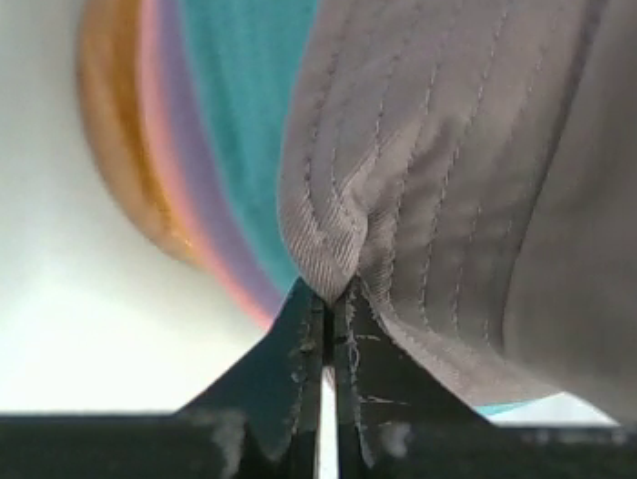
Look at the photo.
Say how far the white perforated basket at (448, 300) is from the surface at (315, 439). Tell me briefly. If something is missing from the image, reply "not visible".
not visible
From the camera, how far is the surface at (461, 79)? Tell me briefly.
About 5.7 inches.
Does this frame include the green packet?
No.
dist the cloth at (386, 130) to the surface at (108, 299)? Tell me briefly. If something is missing from the image, reply "not visible".
I get 5.8 inches.
